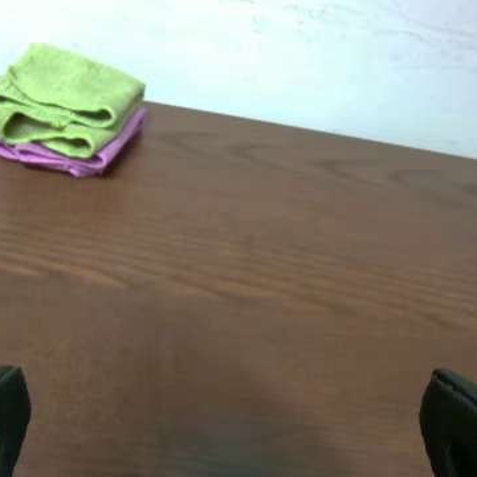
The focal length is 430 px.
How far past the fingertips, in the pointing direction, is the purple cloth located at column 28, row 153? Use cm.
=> 33.0
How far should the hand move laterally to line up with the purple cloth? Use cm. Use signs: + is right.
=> -18.5
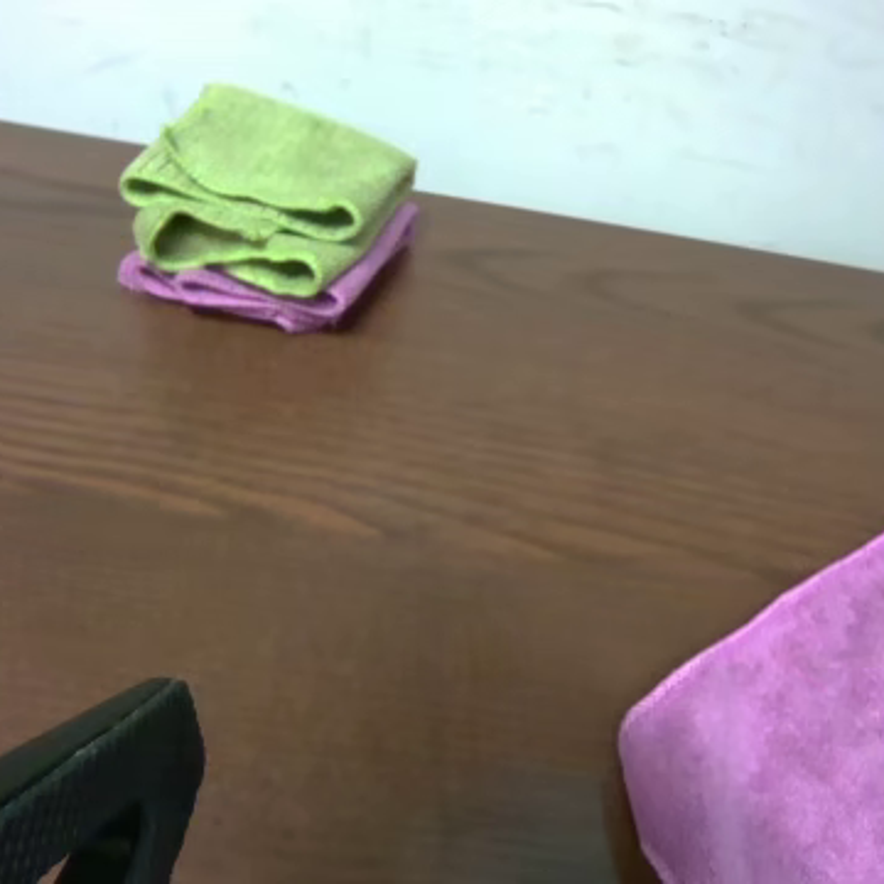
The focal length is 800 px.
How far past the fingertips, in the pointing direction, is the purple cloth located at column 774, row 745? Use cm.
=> 13.1
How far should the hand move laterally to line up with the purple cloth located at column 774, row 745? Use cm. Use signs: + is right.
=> 7.5
